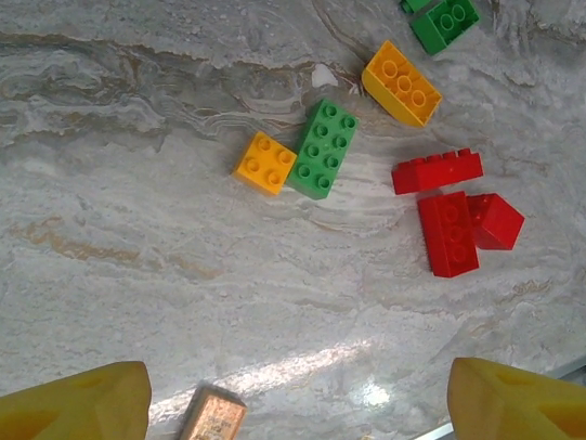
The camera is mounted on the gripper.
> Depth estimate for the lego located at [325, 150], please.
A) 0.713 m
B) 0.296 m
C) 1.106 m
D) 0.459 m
B)
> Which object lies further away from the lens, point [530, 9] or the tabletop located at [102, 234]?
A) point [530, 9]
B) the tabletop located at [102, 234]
A)
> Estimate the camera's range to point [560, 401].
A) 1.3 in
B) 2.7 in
B)
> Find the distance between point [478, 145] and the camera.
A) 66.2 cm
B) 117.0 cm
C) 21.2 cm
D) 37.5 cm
D)
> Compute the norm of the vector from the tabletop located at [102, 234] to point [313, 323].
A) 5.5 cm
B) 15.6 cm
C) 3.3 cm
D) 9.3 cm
B)
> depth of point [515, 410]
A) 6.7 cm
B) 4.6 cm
A)
